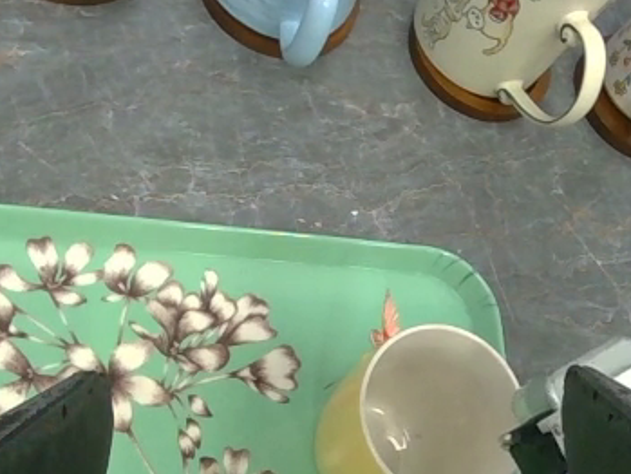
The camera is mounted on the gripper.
Need the closer of pixel (78,406) and pixel (190,142) to the camera.
1: pixel (78,406)
2: pixel (190,142)
1: pixel (78,406)
What's the range from the camera to pixel (176,444)?
1: 39.4 cm
2: 84.3 cm
3: 180.8 cm
1: 39.4 cm
In this picture, how far from the camera is pixel (299,275)?
1: 21.7 cm
2: 45.5 cm
2: 45.5 cm
Which is the more faraway one, pixel (282,406) or pixel (510,301)?
1: pixel (510,301)
2: pixel (282,406)
1: pixel (510,301)
depth of pixel (389,140)
1: 52.1 cm
2: 25.4 cm
1: 52.1 cm
